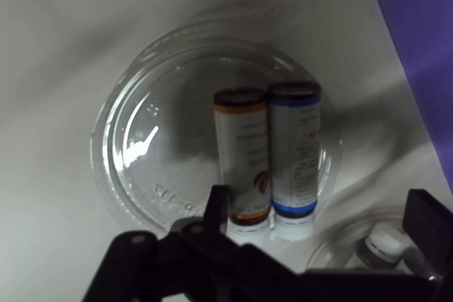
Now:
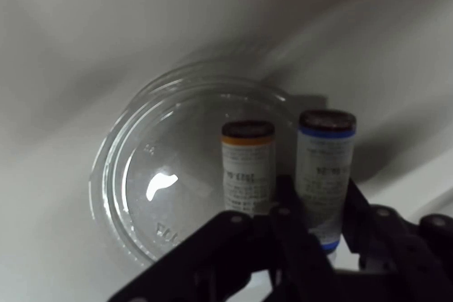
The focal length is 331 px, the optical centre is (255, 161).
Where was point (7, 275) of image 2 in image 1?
out of view
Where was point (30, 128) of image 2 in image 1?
out of view
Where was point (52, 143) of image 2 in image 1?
out of view
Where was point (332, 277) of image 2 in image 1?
on the gripper
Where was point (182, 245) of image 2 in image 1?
on the gripper
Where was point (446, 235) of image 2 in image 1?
on the gripper
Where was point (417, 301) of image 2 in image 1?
on the gripper
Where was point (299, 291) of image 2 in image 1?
on the gripper
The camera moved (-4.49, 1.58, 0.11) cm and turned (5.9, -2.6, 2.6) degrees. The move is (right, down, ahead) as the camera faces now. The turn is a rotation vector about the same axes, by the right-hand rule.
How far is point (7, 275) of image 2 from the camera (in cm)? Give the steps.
Same point in image 1: out of view, so can't triangulate
Estimated depth ≈ 17.6 cm
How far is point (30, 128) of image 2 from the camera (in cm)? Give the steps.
Same point in image 1: out of view, so can't triangulate
Estimated depth ≈ 15.5 cm
